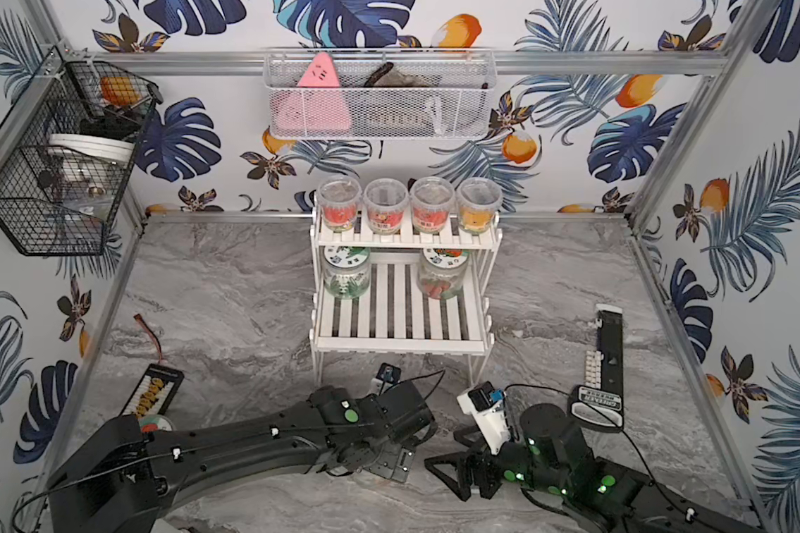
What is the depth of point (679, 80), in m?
1.011
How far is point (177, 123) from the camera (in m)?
1.087
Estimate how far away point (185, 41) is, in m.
0.942
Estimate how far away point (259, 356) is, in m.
1.014
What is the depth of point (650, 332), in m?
1.044
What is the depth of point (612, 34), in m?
0.942
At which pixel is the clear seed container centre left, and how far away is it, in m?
(385, 199), 0.791 m
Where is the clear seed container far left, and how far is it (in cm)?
(338, 198), 79.5 cm
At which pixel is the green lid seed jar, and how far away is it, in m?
(347, 268), 0.872 m
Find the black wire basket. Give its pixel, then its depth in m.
(51, 180), 0.946 m
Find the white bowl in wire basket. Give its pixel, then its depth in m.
(64, 149), 0.797 m
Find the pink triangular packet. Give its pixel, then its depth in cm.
(317, 105), 88.7 cm
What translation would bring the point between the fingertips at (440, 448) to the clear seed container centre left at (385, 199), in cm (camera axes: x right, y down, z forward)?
-8.4, -38.0, -1.8
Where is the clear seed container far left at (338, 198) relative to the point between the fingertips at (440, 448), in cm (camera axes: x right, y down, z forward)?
-15.5, -38.3, -1.4
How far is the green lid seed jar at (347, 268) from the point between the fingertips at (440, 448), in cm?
32.0
